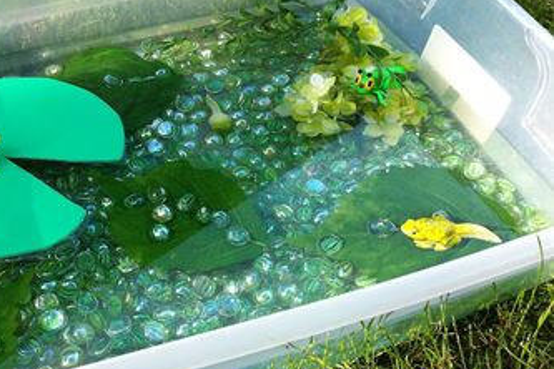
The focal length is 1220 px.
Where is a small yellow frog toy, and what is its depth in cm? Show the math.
Pixel: (443, 231)
Opposite edges: (401, 230), (501, 240)
Size in pixels = √((501 − 401)² + (240 − 230)²) = 100 px
Real size ≈ 7.8 cm
Distance = focal length × real size / size in pixels = 1220 × 7.8 / 100 = 95.2 cm
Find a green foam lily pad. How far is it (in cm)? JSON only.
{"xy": [10, 188], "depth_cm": 97.3}
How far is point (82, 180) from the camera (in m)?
0.99
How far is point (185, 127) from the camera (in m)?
1.03
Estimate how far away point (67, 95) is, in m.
1.04
